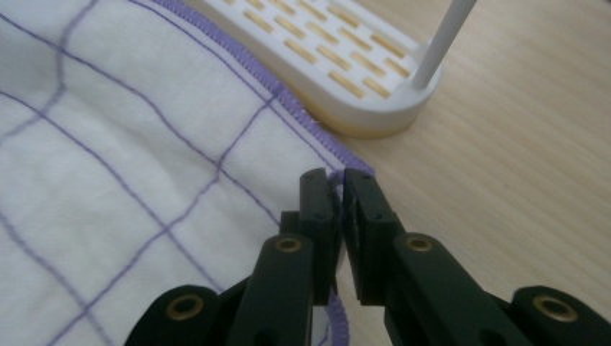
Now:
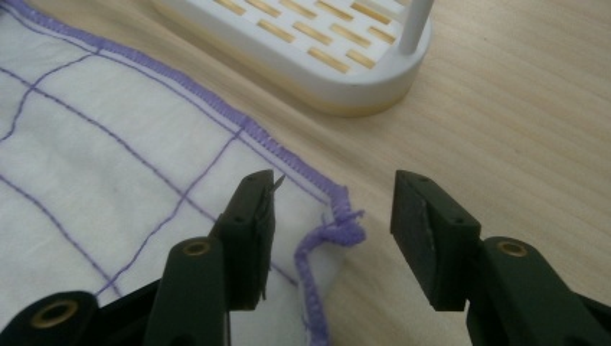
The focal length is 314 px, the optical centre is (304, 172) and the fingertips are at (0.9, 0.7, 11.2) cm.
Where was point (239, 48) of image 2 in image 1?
[265, 62]
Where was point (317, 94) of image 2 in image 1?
[333, 114]
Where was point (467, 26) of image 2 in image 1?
[471, 67]
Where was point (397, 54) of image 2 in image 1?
[410, 87]
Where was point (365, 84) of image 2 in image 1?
[378, 111]
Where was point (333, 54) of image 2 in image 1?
[351, 79]
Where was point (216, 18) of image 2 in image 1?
[247, 32]
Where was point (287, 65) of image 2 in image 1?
[308, 84]
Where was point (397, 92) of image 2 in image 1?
[405, 122]
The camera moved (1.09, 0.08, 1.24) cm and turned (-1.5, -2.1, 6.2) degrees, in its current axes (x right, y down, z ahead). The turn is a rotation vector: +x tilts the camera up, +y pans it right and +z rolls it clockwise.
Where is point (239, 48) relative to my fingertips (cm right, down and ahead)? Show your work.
In image 1: (265, 62)
Lens distortion: small
Without the rotation = (265, 62) rotated by (1.5, 2.1, -6.2) degrees = (264, 58)
Parallax in x = 264 - 239 = 25 px
Pixels from centre = 264 - 304 = -40 px
Depth = (focal length * move right - pixels from centre * move ahead) / parallax = (314 * 1.09 - (-40) * 1.24) / 25 = (342.26 - (-49.6)) / 25 = 391.86 / 25 = 15.7 cm
Right of the camera = (x - centre x) * depth / focal length = (239 - 304) * 15.7 / 314 = -3.2 cm
Down from the camera = (y - centre y) * depth / focal length = (48 - 172) * 15.7 / 314 = -6.2 cm
From the fingertips = (right, down, depth) - fingertips = (-3.2, -6.2, 15.7) - (0.9, 0.7, 11.2) = (-4.1, -6.9, 4.5) cm
Between the fingers? no
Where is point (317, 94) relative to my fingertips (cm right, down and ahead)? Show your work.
In image 1: (333, 114)
Lens distortion: small
Without the rotation = (333, 114) rotated by (1.5, 2.1, -6.2) degrees = (338, 102)
Parallax in x = 338 - 317 = 21 px
Pixels from centre = 338 - 304 = 34 px
Depth = (focal length * move right - pixels from centre * move ahead) / parallax = (314 * 1.09 - 34 * 1.24) / 21 = (342.26 - 42.16) / 21 = 300.1 / 21 = 14.3 cm
Right of the camera = (x - centre x) * depth / focal length = (317 - 304) * 14.3 / 314 = 0.6 cm
Down from the camera = (y - centre y) * depth / focal length = (94 - 172) * 14.3 / 314 = -3.6 cm
From the fingertips = (right, down, depth) - fingertips = (0.6, -3.6, 14.3) - (0.9, 0.7, 11.2) = (-0.3, -4.3, 3.1) cm
Between the fingers? no
